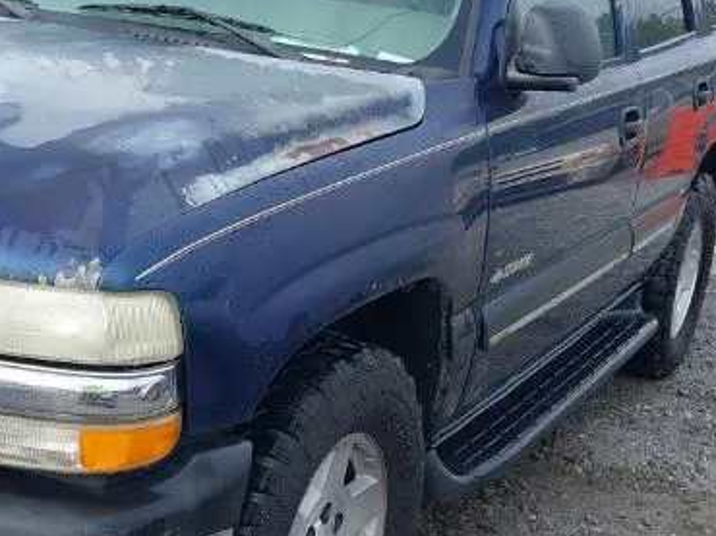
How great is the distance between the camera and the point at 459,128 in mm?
2967

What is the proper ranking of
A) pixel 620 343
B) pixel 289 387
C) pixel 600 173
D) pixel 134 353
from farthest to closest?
pixel 620 343, pixel 600 173, pixel 289 387, pixel 134 353

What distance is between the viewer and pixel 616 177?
4.04 meters

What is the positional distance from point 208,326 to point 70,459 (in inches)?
12.5

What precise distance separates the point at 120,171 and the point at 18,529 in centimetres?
63

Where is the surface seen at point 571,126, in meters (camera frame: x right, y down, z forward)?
(0.57, -0.38, 3.56)

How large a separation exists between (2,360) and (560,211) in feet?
6.53

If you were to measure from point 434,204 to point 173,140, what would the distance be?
2.36ft

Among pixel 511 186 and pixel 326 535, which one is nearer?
pixel 326 535

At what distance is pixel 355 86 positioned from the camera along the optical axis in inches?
113

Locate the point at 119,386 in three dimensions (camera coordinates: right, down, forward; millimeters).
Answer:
(-380, 189, 2011)

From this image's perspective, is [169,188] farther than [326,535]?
No

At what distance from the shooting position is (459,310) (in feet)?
10.1

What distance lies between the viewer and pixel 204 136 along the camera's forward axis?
93.0 inches

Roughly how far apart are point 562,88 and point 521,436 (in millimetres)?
976

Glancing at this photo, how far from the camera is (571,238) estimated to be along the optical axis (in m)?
3.79

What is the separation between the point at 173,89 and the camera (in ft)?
8.61

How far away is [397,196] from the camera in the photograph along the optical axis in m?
2.67

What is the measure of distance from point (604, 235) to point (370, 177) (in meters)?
1.68

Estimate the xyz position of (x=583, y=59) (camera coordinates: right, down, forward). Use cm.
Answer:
(53, -50, 311)

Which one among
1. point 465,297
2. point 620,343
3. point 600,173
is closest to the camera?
point 465,297

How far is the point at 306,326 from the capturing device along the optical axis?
93.1 inches

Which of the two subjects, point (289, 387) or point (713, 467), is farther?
point (713, 467)
